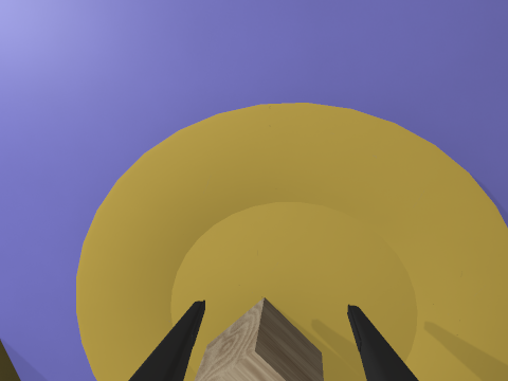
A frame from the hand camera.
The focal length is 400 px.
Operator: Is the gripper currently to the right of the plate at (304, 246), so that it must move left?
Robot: no
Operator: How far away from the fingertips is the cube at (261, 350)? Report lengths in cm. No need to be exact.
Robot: Roughly 3 centimeters.
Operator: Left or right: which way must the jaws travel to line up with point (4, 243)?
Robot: My answer: left.
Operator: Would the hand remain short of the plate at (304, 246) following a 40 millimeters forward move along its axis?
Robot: yes
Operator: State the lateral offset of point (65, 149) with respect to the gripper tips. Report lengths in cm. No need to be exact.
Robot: Just about 12 centimeters left.
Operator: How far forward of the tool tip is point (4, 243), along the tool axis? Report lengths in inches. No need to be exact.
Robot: Something like 3 inches.
